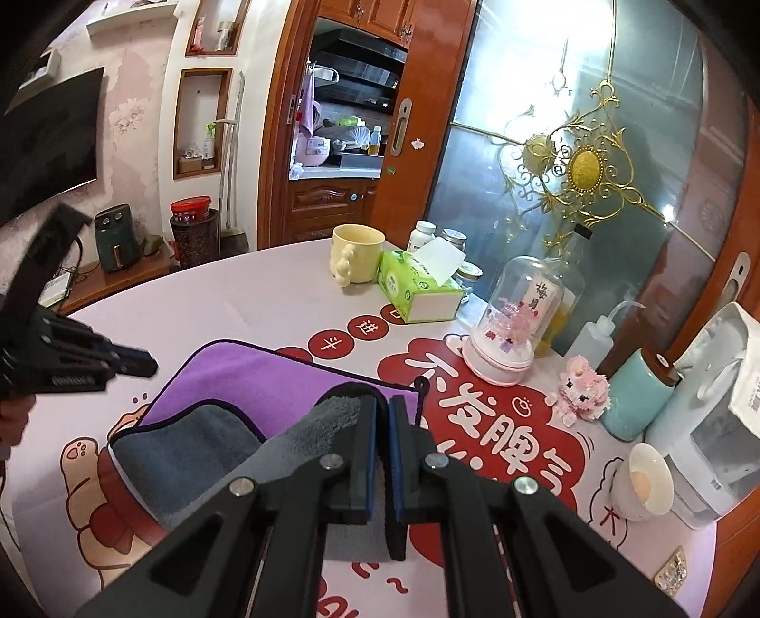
the cream mug grasp width (inches): 3.4
proximity winner the pink brick toy vs the cream mug: pink brick toy
camera proximity the green tissue box vs the purple towel: purple towel
